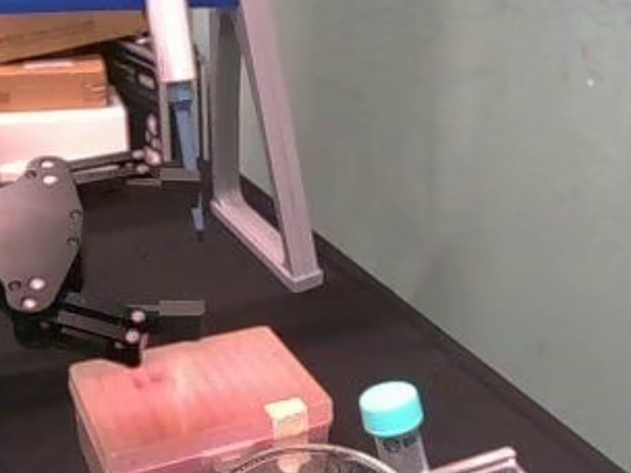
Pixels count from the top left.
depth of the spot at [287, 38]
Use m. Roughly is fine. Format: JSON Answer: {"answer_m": 1.46}
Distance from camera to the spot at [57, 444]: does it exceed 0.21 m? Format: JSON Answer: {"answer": true}
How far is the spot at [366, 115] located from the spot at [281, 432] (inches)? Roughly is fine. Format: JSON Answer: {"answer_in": 37}
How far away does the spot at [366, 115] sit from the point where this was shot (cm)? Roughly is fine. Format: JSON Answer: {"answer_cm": 128}
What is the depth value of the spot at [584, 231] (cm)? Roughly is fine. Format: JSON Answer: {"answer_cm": 94}
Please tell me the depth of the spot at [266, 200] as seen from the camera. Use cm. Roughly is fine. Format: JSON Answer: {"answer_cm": 78}
